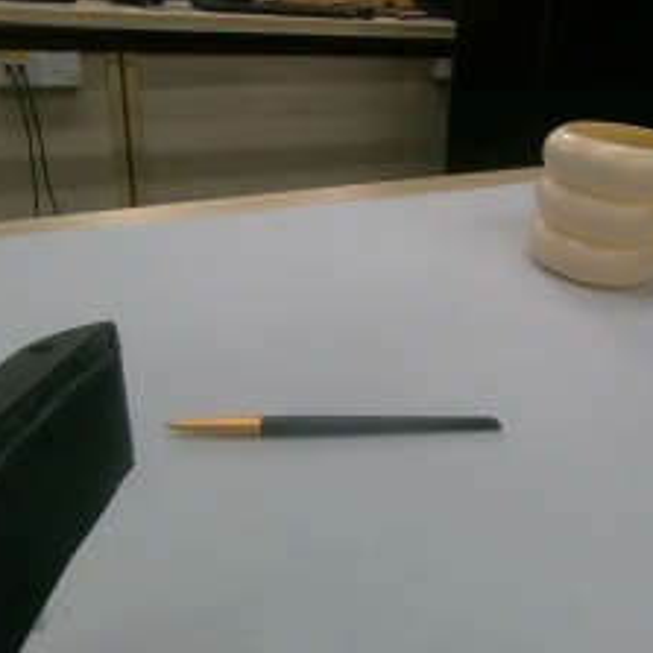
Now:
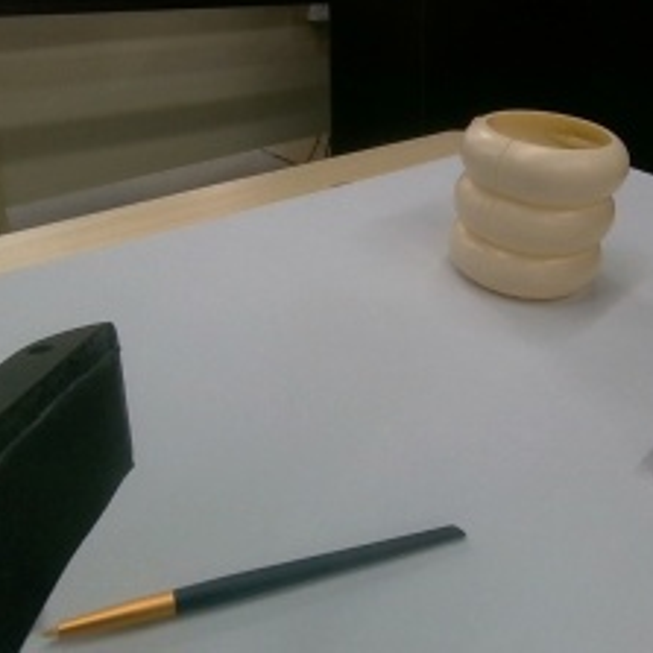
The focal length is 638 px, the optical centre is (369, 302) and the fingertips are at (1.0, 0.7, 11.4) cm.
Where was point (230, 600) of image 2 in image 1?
[301, 435]
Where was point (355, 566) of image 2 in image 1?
[405, 432]
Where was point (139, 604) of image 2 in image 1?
[237, 420]
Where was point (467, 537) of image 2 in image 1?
[502, 429]
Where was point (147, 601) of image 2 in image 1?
[243, 420]
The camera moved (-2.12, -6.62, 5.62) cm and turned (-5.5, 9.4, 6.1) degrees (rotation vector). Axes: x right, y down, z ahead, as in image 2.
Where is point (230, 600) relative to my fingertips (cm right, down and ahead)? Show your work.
Same point in image 1: (301, 435)
Lens distortion: small
Corrected for the turn = (301, 435) rotated by (5.5, -9.4, -6.1) degrees = (206, 387)
Shift in y = 387 - 600 = -213 px
Pixels from centre = 387 - 302 = 85 px
Depth = (focal length · move down - pixels from centre · move ahead) / shift = (638 · (-6.62) - 85 · 5.62) / (-213) = (-4223.56 - 477.7) / (-213) = -4701.26 / (-213) = 22.1 cm
Right of the camera = (x - centre x) · depth / focal length = (230 - 369) · 22.1 / 638 = -4.8 cm
Down from the camera = (y - centre y) · depth / focal length = (600 - 302) · 22.1 / 638 = 10.3 cm
From the fingertips = (right, down, depth) - fingertips = (-4.8, 10.3, 22.1) - (1.0, 0.7, 11.4) = (-5.8, 9.6, 10.7) cm
If I closed now, would that point be between the fingertips? no
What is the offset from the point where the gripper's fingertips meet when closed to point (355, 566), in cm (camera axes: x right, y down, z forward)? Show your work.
Same point in image 1: (405, 432)
Lens distortion: small
Corrected for the turn = (405, 432) rotated by (5.5, -9.4, -6.1) degrees = (311, 371)
Shift in y = 371 - 566 = -195 px
Pixels from centre = 371 - 302 = 69 px
Depth = (focal length · move down - pixels from centre · move ahead) / shift = (638 · (-6.62) - 69 · 5.62) / (-195) = (-4223.56 - 387.78) / (-195) = -4611.34 / (-195) = 23.6 cm
Right of the camera = (x - centre x) · depth / focal length = (355 - 369) · 23.6 / 638 = -0.5 cm
Down from the camera = (y - centre y) · depth / focal length = (566 - 302) · 23.6 / 638 = 9.8 cm
From the fingertips = (right, down, depth) - fingertips = (-0.5, 9.8, 23.6) - (1.0, 0.7, 11.4) = (-1.5, 9.1, 12.2) cm
If I closed now, would that point be between the fingertips? no
